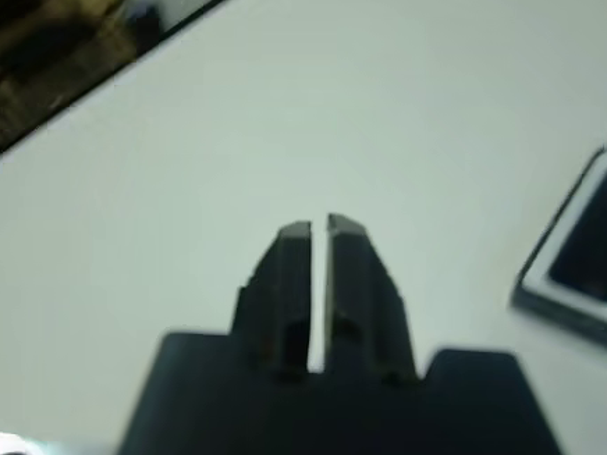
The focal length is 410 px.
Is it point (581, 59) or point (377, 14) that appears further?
point (377, 14)

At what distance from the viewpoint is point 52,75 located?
2244 mm

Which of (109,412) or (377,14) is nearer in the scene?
(109,412)

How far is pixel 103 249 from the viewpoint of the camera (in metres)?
0.322

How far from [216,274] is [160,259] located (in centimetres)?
5.2

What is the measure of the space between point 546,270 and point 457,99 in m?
0.184

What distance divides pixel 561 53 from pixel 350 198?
0.208 m

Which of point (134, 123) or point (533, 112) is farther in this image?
point (134, 123)

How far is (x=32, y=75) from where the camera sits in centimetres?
218.8

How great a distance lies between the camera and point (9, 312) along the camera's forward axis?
0.996 feet

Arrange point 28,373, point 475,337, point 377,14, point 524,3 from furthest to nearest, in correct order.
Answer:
point 377,14, point 524,3, point 28,373, point 475,337

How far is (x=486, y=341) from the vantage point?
0.191 metres

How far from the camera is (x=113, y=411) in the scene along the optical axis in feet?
0.730

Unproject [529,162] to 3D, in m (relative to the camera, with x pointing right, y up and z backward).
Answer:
(0.142, 0.041, -0.259)

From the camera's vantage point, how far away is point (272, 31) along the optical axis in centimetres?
51.6

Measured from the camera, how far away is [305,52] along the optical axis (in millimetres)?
451

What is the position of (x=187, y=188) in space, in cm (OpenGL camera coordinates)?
(-9.6, 3.2, -34.5)

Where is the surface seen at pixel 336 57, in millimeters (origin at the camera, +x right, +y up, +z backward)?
(33, 168, -425)

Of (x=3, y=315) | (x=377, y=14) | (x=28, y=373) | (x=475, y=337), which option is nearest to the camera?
(x=475, y=337)

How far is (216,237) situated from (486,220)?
178mm

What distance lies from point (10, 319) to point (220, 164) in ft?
0.640

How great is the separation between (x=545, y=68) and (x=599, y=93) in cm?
4.9

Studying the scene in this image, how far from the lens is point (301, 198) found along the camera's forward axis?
29.8 cm
